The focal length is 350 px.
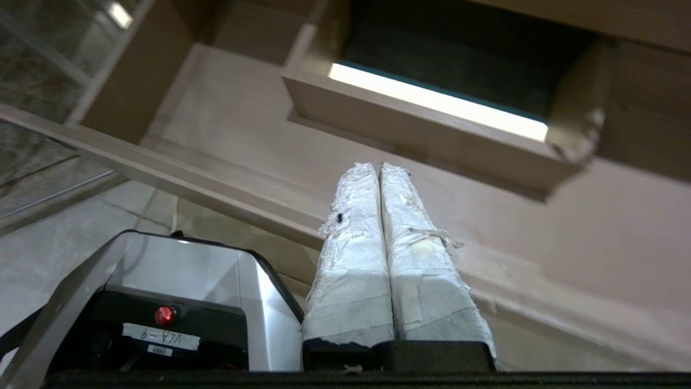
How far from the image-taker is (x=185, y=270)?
0.545 meters

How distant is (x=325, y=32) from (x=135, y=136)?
36.3 centimetres

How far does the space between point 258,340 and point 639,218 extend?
58.4 cm

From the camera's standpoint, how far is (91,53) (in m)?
0.609

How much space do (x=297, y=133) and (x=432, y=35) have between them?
0.307 metres

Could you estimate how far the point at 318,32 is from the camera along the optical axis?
52.4 centimetres

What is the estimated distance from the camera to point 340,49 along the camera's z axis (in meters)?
0.637

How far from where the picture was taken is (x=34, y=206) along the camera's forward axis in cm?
81.5

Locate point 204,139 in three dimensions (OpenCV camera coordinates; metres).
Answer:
(-0.242, -0.096, 0.589)

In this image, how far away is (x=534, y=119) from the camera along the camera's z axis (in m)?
0.574

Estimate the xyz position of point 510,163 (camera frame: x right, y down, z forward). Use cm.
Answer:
(22.5, -4.7, 48.7)

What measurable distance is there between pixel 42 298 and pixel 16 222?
0.195 metres

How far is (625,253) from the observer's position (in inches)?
19.73

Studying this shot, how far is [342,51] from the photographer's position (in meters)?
0.643

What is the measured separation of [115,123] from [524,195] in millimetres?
643

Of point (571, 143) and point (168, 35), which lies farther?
point (168, 35)

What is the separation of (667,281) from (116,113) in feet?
2.775

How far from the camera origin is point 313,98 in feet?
1.678

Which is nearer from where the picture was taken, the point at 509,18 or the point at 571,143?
the point at 571,143

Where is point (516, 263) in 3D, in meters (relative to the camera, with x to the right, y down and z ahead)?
(0.242, 0.097, 0.505)
